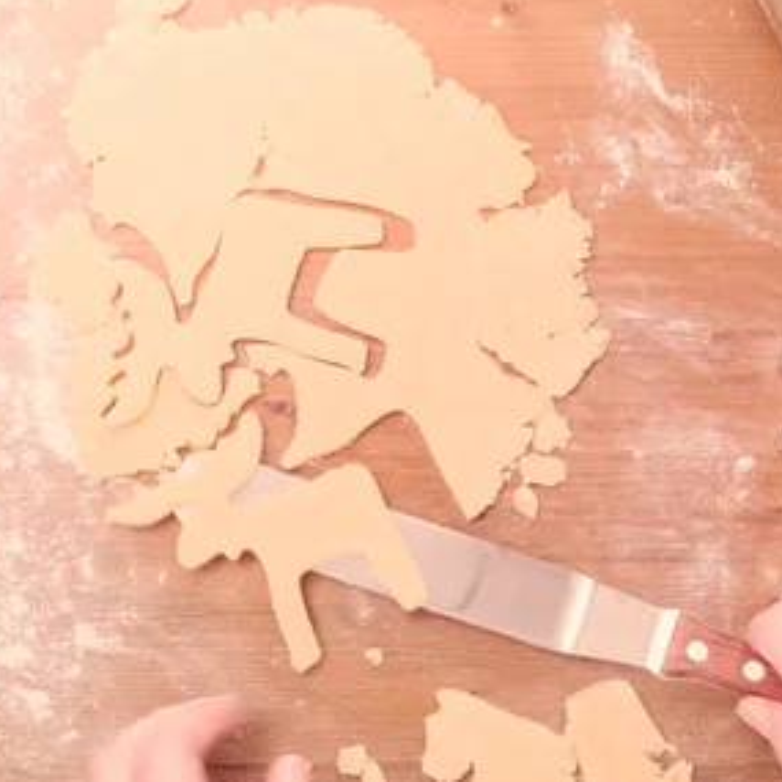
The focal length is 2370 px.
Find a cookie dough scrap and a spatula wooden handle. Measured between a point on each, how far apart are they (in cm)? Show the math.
Cookie dough scrap: pixel (347, 152), depth ≈ 88.2 cm
Spatula wooden handle: pixel (723, 662), depth ≈ 84.9 cm
Difference across the image ≈ 22.9 cm
Depth difference = 88.2 - 84.9 = 3.3 cm
Straight-line distance = √(difference across the image² + depth difference²) = √(22.9² + 3.3²) = 23.1 cm
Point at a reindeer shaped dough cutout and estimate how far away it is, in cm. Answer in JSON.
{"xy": [278, 528], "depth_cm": 85.5}
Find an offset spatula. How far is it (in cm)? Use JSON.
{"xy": [552, 605], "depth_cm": 85.7}
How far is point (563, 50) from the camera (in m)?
0.895
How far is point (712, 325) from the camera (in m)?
0.884
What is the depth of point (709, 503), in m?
0.876
